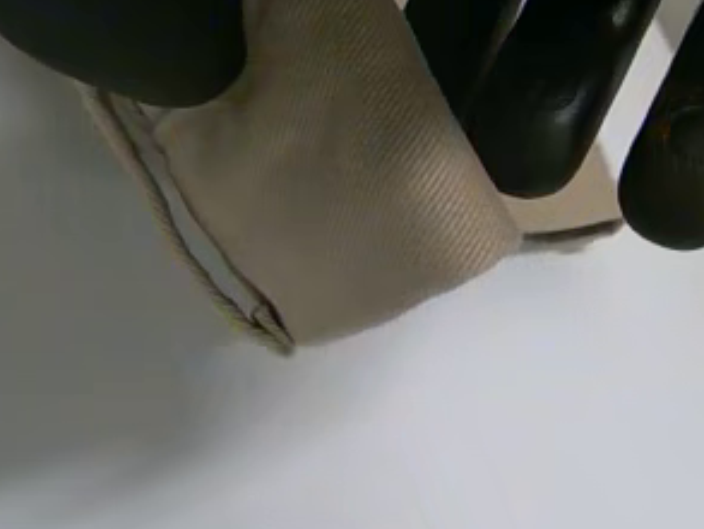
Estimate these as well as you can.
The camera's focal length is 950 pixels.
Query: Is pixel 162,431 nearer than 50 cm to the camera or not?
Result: Yes.
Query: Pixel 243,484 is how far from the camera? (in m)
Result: 0.232 m.
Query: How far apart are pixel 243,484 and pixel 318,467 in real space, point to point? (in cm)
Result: 2.6 cm.
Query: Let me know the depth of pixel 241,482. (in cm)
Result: 23.2 cm.
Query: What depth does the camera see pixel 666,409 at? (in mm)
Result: 420 mm.
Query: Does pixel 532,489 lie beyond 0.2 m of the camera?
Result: Yes.
